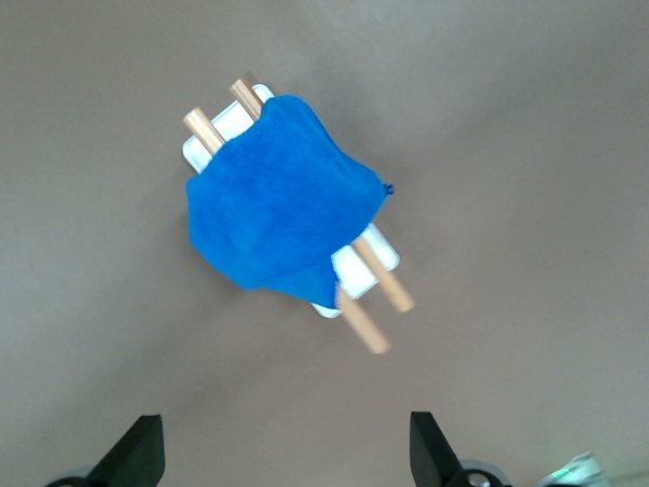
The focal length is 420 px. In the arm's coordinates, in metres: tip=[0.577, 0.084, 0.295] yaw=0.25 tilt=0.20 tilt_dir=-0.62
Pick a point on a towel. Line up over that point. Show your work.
Towel: at (279, 199)
Spot straight below the gripper: (268, 256)
Offset right in the picture: about 0.006 m
Offset up in the picture: about 0.074 m
Picture right, in the arm's axes = (cos(yaw), sin(yaw)) = (cos(0.25), sin(0.25)) = (0.969, 0.247)
Picture up, in the arm's axes = (-sin(yaw), cos(yaw)) = (-0.247, 0.969)
Move = offset right * picture right + offset up * picture up = 0.006 * (0.969, 0.247) + 0.074 * (-0.247, 0.969) = (-0.012, 0.073) m
Target = tip + move = (0.577, 0.084) + (-0.012, 0.073) = (0.565, 0.157) m
Distance to move = sqrt((-0.012)^2 + 0.073^2) = 0.074 m
Lined up to begin with (within 0.02 m)? 0.074 >= 0.02, so no
